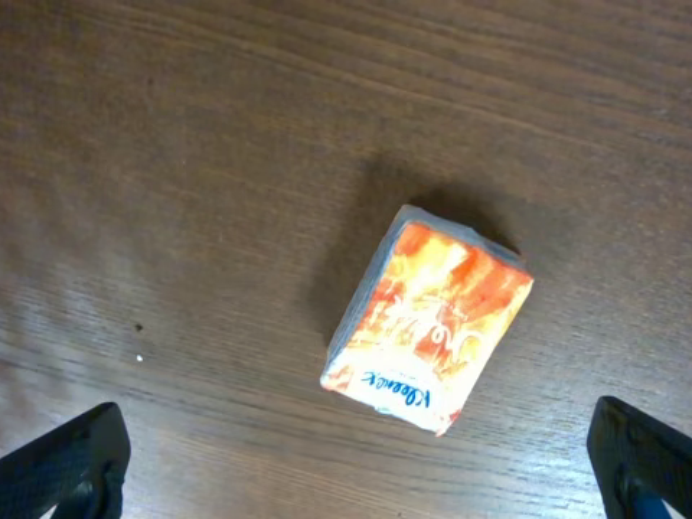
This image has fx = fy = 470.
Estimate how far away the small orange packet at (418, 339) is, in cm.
18.1
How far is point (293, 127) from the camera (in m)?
0.179
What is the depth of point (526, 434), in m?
0.207
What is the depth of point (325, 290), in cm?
19.7
